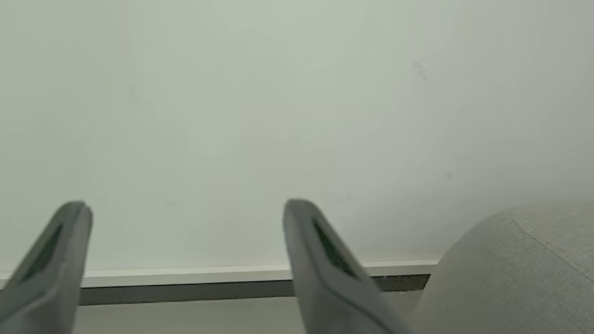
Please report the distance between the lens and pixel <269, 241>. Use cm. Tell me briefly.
Somewhere near 82.7 centimetres.

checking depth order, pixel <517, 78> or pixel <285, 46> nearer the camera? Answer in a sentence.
Pixel <285, 46> is the nearer one.

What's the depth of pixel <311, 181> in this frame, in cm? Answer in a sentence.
The camera is 80.2 centimetres from pixel <311, 181>.

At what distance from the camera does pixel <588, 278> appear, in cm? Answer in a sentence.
The camera is 55.5 centimetres from pixel <588, 278>.

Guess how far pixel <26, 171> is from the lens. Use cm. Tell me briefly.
Around 60.1 centimetres.

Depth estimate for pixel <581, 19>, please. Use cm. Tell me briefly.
85.3 centimetres.

